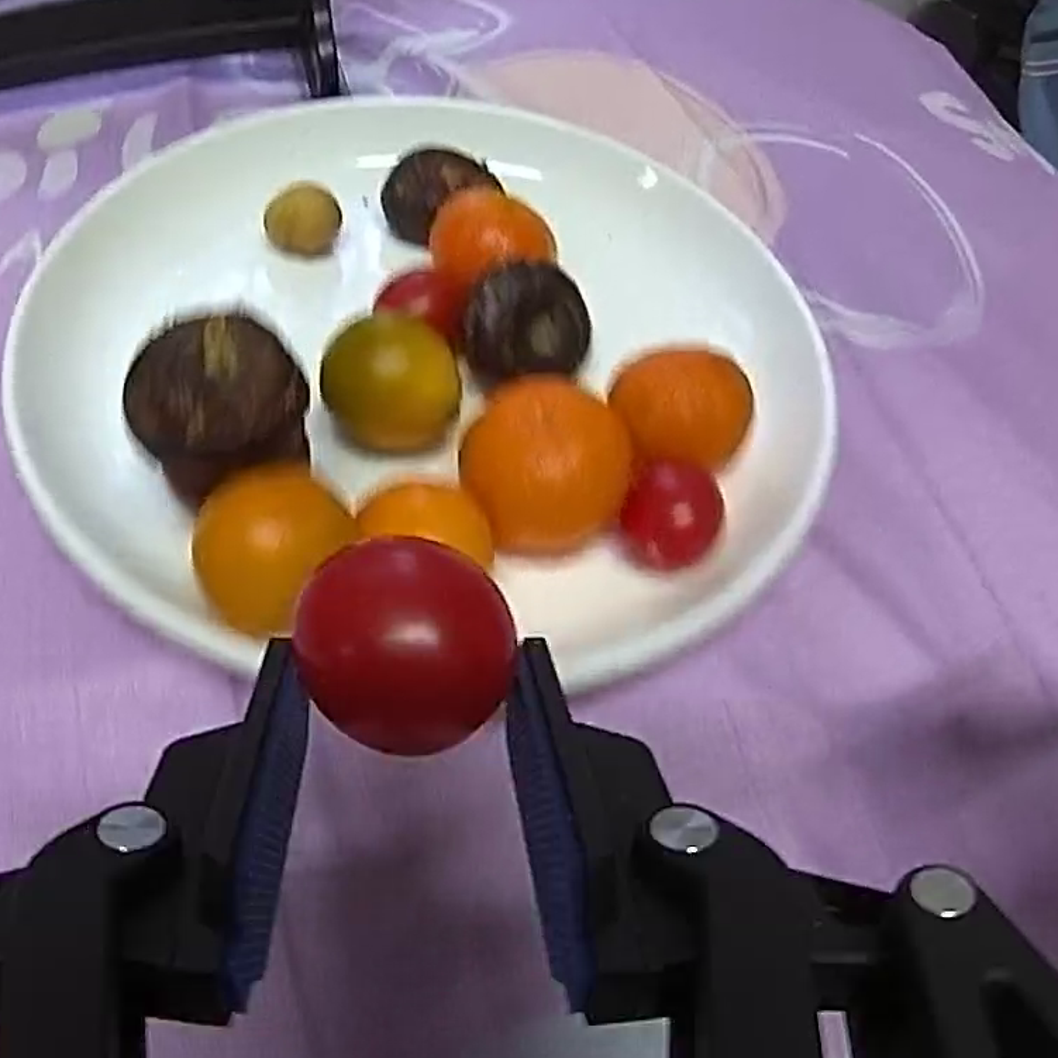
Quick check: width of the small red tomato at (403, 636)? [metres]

approx. 0.030 metres

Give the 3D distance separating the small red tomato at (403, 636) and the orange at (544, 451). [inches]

approx. 4.6 inches

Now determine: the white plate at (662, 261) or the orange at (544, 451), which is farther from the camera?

the white plate

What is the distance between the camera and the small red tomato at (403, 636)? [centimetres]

approx. 10.4 centimetres

